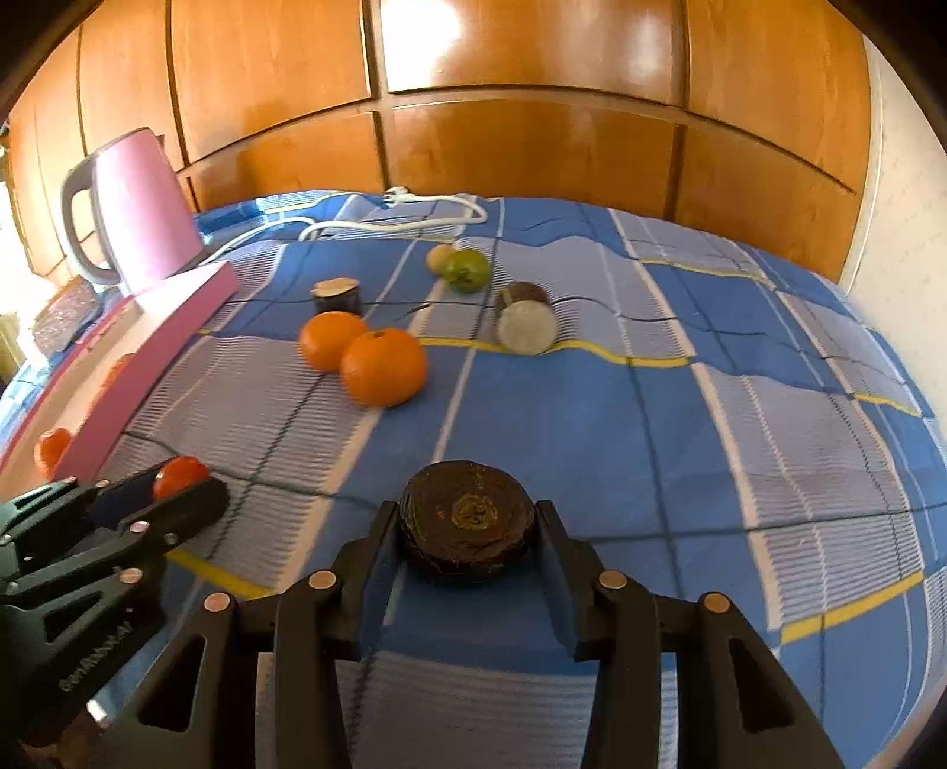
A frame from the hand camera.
Query: Scanning the image column by column from right to left, which do you reach first, the red tomato near (185, 471) or the green fruit near (465, 271)?
Result: The green fruit.
Query: If the dark round fruit near (465, 516) and the red tomato near (185, 471) swapped places, which way would the red tomato near (185, 471) have to move across the image, left or right?
Result: Right.
Query: With scissors working up from the picture's bottom, which of the green fruit near (465, 271) or the dark round fruit near (465, 516) do they reach first?
Result: The dark round fruit.
Query: Which side edge of the image, right or left, would the blue checked cloth near (715, 423) reach first if pushed sideways along the shortest route out?
Result: Right.
Query: Would the green fruit near (465, 271) need a longer hook than the red tomato near (185, 471) to pull it in to the camera?
Result: Yes.
